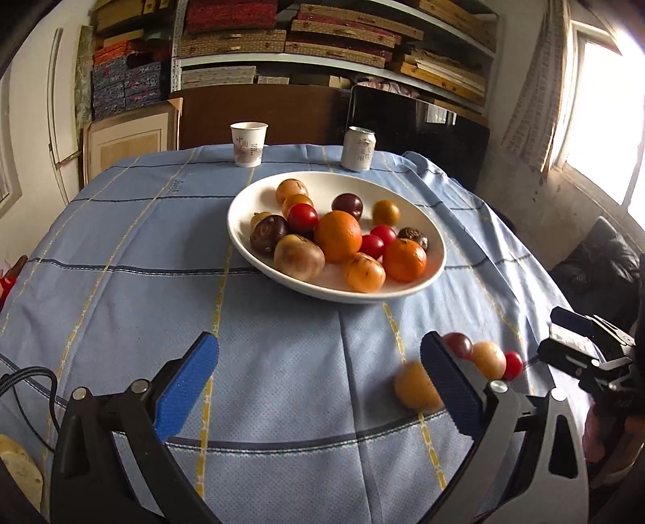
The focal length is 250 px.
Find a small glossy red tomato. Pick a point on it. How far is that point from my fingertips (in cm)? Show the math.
Where the fingertips would meet: at (318, 330), depth ≈ 13.1 cm
Small glossy red tomato: at (303, 217), depth ≈ 23.7 cm
Ahead = object depth - fingertip depth = 23.7 - 13.1 = 10.6 cm
Right of the fingertips ≈ -1.5 cm
Down from the fingertips ≈ -8.1 cm
Distance = sqrt(ahead^2 + right^2 + down^2) = sqrt(10.6^2 + (-1.5)^2 + (-8.1)^2) = 13.4 cm
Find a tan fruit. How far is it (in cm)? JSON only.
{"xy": [415, 390], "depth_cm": 14.4}
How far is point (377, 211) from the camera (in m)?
0.32
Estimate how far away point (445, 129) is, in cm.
114.4
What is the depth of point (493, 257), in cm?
33.2
